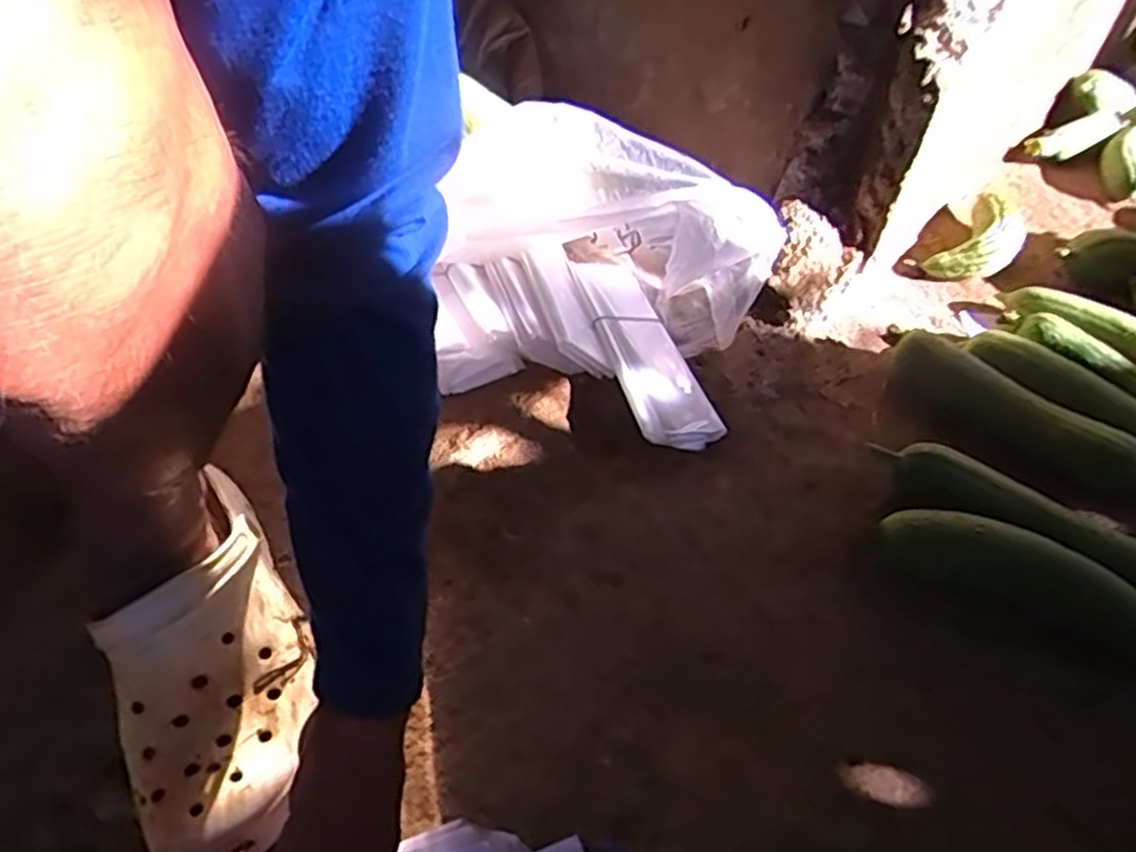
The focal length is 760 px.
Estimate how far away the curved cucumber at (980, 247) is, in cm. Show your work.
Endpoints: (1010, 198), (935, 281)
Real span ≈ 12.0 cm
Apparent span = √((1010 - 935)² + (281 - 198)²) = 112 px
Distance from the camera = focal length × real span / apparent span = 760 × 12.0 / 112 = 81.4 cm
